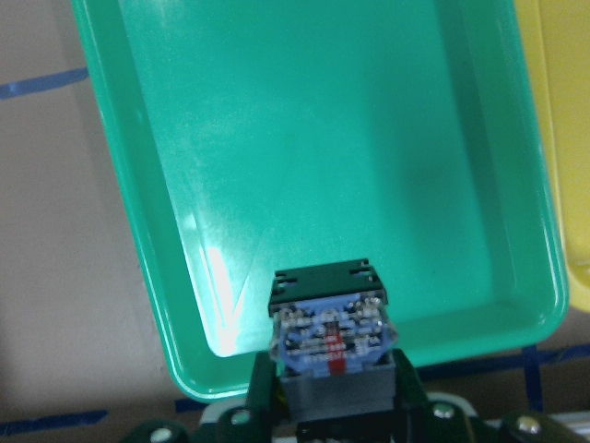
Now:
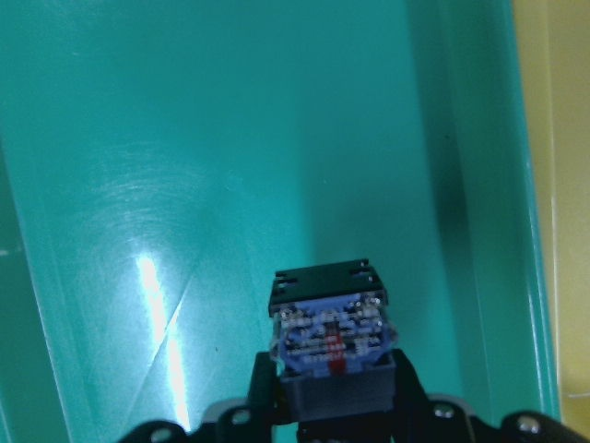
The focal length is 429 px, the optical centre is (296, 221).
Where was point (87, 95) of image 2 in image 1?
[202, 62]
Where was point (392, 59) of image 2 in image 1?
[417, 14]
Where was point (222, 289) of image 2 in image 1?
[304, 192]
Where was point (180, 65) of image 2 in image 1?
[265, 34]
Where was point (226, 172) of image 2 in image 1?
[302, 107]
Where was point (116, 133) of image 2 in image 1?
[224, 86]
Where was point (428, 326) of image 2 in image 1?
[458, 210]
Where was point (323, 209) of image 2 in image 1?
[373, 128]
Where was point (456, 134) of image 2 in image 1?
[469, 64]
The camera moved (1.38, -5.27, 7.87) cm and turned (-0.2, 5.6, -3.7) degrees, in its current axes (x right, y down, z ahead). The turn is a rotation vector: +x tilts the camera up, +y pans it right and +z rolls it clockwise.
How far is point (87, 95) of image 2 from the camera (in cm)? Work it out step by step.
In image 1: (202, 62)
Lens distortion: small
Corrected for the turn = (202, 62) rotated by (0.2, -5.6, 3.7) degrees = (168, 49)
Parallax in x = 168 - 87 = 81 px
Pixels from centre = 168 - 296 = -128 px
Depth = (focal length · move right - pixels from centre · move ahead) / parallax = (429 · 1.38 - (-128) · 7.87) / 81 = (592.02 - (-1007.36)) / 81 = 1599.38 / 81 = 19.7 cm
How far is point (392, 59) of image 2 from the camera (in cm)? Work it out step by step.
In image 1: (417, 14)
Lens distortion: small
Corrected for the turn = (417, 14) rotated by (0.2, -5.6, 3.7) degrees = (386, 24)
Parallax in y = 24 - 59 = -35 px
Pixels from centre = 24 - 221 = -197 px
Depth = (focal length · move down - pixels from centre · move ahead) / parallax = (429 · (-5.27) - (-197) · 7.87) / (-35) = (-2260.83 - (-1550.39)) / (-35) = -710.44 / (-35) = 20.3 cm
